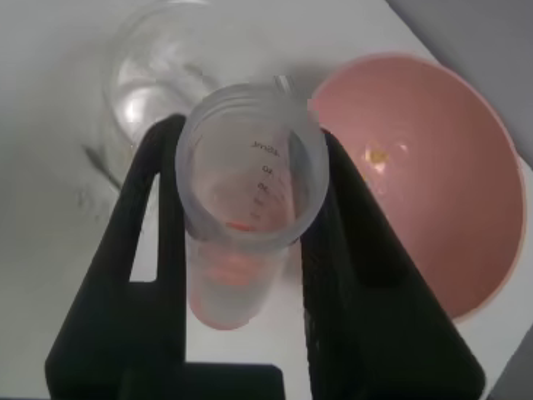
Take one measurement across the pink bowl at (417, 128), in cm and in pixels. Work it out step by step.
Real span ≈ 14.2 cm
Edges: (367, 56), (510, 272)
Span in the image = √((510 - 367)² + (272 - 56)²) = 259 px
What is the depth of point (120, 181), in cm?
28.3
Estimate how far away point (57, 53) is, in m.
0.29
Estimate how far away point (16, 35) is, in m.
0.29
